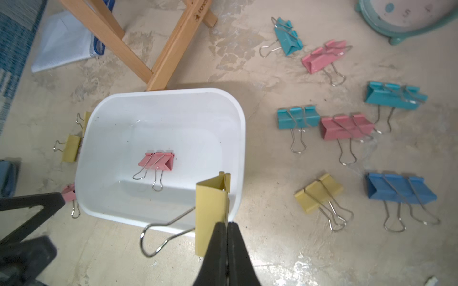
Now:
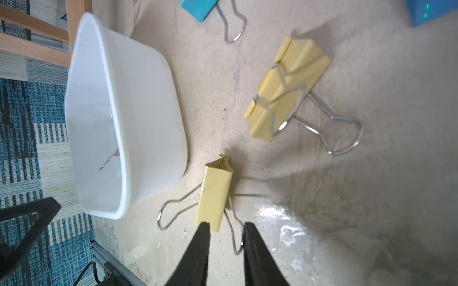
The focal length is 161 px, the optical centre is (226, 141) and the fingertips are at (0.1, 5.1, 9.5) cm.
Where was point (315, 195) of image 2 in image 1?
[319, 247]
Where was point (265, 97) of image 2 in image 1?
[308, 191]
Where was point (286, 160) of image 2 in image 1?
[308, 226]
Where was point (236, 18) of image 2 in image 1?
[300, 143]
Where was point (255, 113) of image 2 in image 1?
[301, 197]
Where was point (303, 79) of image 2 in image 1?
[330, 193]
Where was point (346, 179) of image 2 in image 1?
[335, 243]
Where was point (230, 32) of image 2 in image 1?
[294, 147]
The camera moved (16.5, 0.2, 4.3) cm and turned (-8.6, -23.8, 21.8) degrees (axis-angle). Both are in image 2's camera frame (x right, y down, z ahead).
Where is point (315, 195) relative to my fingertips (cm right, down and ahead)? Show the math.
Match in image 1: (319, 247)
Lens distortion: small
With the camera's turn undone = (319, 247) rotated by (8.6, 23.8, -21.8) degrees = (479, 186)
Disparity in x = 479 − 315 = 164 px
Pixels from centre = 479 − 226 = 253 px
Depth = (focal length × move right − pixels from centre × move ahead) / disparity = (161 × 16.5 − 253 × 4.3) / 164 = (2656.5 − 1087.9) / 164 = 1568.6 / 164 = 9.6 cm
Right of the camera ≈ 5.3 cm
Down from the camera ≈ 3.0 cm
From the fingertips = (right, down, depth) − fingertips = (5.3, 3.0, 9.6) − (0.1, 5.1, 9.5) = (5.2, -2.1, 0.1) cm
Between the fingers? no
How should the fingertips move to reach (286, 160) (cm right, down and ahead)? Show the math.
Match in image 1: (308, 226)
Lens distortion: small
With the camera's turn undone = (308, 226) rotated by (8.6, 23.8, -21.8) degrees = (448, 163)
Disparity in x = 448 − 286 = 162 px
Pixels from centre = 448 − 226 = 222 px
Depth = (focal length × move right − pixels from centre × move ahead) / disparity = (161 × 16.5 − 222 × 4.3) / 162 = (2656.5 − 954.6) / 162 = 1701.9 / 162 = 10.5 cm
Right of the camera = (x − centre x) × depth / focal length = (286 − 226) × 10.5 / 161 = 3.9 cm
Down from the camera = (y − centre y) × depth / focal length = (160 − 141) × 10.5 / 161 = 1.2 cm
From the fingertips = (right, down, depth) − fingertips = (3.9, 1.2, 10.5) − (0.1, 5.1, 9.5) = (3.8, -3.9, 1.0) cm
Between the fingers? no
